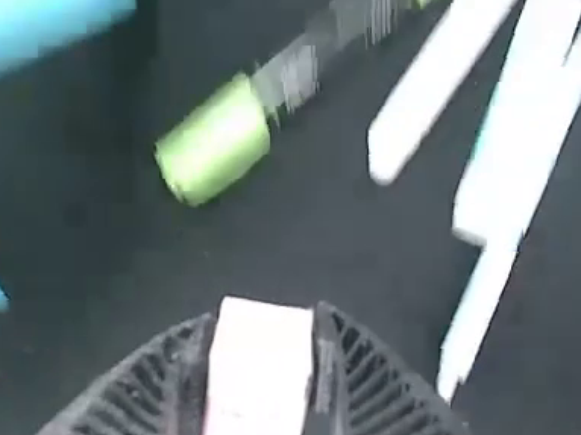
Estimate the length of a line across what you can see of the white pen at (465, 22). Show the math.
Physical size ≈ 1.9 cm
Endpoints: (446, 10), (489, 39)
Size in pixels = √((489 - 446)² + (39 - 10)²) = 52 px
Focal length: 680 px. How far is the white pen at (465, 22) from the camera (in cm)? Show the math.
Distance from the camera = focal length × physical size / size in pixels = 680 × 1.9 / 52 = 24.8 cm
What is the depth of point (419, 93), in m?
0.242
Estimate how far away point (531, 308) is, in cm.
26.3
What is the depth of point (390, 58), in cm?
24.3
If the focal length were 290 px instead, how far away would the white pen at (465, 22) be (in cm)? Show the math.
Distance from the camera = focal length × physical size / size in pixels = 290 × 1.9 / 52 = 10.6 cm
